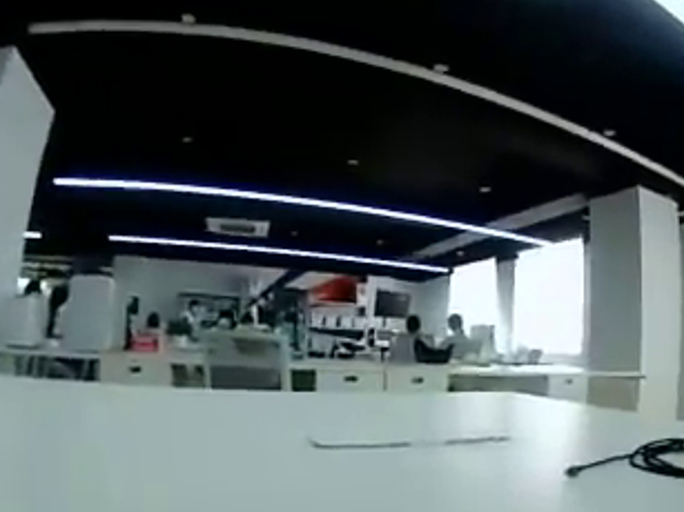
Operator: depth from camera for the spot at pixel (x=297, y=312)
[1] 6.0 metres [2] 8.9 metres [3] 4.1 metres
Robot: 1
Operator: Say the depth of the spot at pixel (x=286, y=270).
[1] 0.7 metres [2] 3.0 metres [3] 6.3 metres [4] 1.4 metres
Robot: 3
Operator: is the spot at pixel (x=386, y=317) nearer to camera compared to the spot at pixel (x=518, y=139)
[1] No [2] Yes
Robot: 1
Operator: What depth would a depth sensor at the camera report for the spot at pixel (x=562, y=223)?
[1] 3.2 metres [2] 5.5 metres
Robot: 2
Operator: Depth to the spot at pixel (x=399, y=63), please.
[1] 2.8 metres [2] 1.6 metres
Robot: 1
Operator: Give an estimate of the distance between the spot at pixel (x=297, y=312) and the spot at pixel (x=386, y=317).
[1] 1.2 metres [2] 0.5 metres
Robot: 1
